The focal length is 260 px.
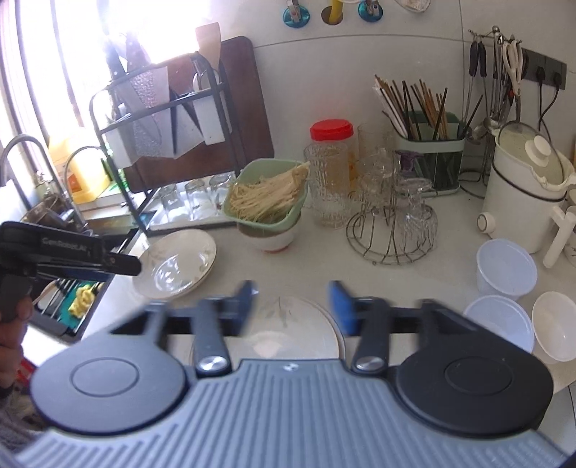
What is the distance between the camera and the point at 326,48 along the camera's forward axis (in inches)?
18.73

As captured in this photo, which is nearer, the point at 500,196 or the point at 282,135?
the point at 500,196

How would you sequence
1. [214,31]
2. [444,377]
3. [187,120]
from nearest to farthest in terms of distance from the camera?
[444,377], [214,31], [187,120]

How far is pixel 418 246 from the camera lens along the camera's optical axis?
1.410 feet

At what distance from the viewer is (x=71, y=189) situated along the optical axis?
0.706 meters

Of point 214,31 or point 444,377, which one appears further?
point 214,31

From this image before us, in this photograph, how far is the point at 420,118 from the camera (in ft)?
1.562

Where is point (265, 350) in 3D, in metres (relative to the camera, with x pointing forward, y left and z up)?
(0.327, 0.034, -0.178)

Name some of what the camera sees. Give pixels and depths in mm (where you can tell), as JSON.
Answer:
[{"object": "deep plate", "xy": [176, 263], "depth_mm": 503}, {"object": "white bowl", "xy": [558, 324]}, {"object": "wire glass stand", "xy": [392, 230]}, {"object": "white kettle", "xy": [522, 202]}]

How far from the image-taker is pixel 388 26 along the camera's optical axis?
42.8 centimetres

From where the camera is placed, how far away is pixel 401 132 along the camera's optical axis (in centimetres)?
47.8

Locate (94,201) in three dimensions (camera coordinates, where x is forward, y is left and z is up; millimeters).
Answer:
(772, 720, 69)

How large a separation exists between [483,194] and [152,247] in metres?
0.772

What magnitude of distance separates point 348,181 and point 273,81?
280 millimetres

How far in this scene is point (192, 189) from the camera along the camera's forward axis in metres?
0.589

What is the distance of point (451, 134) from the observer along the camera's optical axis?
47.0 cm

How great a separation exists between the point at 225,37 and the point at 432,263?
0.615 m

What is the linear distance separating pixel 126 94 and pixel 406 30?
59.4 cm
